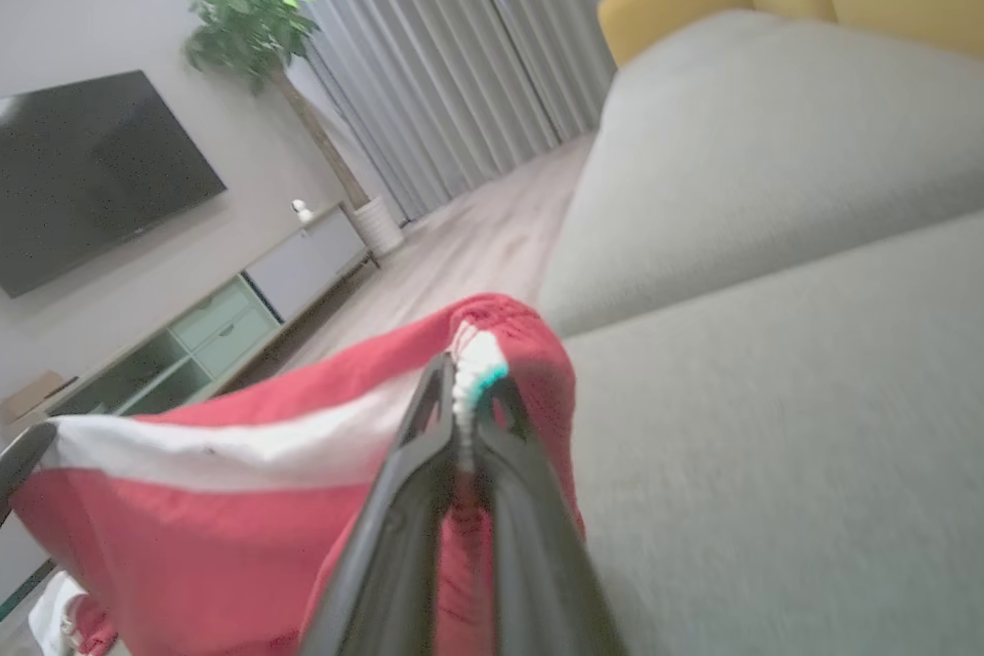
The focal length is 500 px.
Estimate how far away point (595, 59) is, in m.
3.277
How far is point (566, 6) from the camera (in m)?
3.177
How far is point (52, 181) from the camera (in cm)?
206.8
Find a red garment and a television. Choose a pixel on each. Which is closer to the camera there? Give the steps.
Red garment: at (190, 505), depth ≈ 19.6 cm
Television: at (48, 170), depth ≈ 206.6 cm
Compare the depths: 19.6 < 206.6
Answer: red garment
